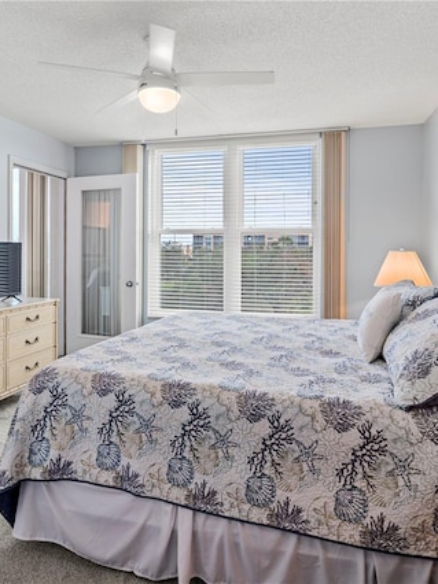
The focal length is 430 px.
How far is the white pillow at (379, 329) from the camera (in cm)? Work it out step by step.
Edge pixels: (397, 286), (360, 353)
True span ≈ 38.0 cm
Span in pixels = sqrt((397 - 360)^2 + (353 - 286)^2) = 77 px
Depth = focal length * true span / span in pixels = 430 * 38.0 / 77 = 212.2 cm
